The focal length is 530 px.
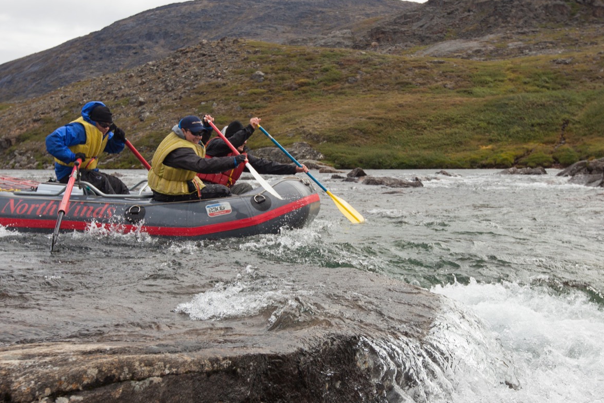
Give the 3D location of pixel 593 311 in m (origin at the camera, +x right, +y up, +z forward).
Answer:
(4.36, -1.65, 7.83)

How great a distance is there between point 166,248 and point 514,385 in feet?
26.2

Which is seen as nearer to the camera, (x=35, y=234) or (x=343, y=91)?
(x=35, y=234)

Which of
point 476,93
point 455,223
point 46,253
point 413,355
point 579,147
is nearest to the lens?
point 413,355

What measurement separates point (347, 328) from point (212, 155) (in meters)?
9.70

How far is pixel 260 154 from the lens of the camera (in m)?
53.8

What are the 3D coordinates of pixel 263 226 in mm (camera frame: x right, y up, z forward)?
(-911, -587, 12405)

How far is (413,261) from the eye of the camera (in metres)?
10.8

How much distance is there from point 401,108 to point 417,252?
188 ft

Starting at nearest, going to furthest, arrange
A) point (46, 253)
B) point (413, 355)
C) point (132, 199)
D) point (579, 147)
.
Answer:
point (413, 355)
point (46, 253)
point (132, 199)
point (579, 147)

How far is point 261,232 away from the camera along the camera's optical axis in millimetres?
12432

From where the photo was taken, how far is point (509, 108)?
64.4m

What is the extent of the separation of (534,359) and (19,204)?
11.6m

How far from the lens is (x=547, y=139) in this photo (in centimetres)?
5679

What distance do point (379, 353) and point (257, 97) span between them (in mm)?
71045

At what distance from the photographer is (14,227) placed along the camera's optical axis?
41.0 ft

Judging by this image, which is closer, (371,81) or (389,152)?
(389,152)

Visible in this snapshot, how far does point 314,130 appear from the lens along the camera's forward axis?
196 ft

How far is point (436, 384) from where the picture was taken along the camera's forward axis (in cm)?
516

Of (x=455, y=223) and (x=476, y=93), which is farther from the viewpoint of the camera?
(x=476, y=93)

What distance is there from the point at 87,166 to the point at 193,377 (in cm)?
1157

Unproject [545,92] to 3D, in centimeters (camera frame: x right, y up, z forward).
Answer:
(3152, 1408, 6899)

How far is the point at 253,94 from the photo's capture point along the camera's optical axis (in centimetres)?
7514
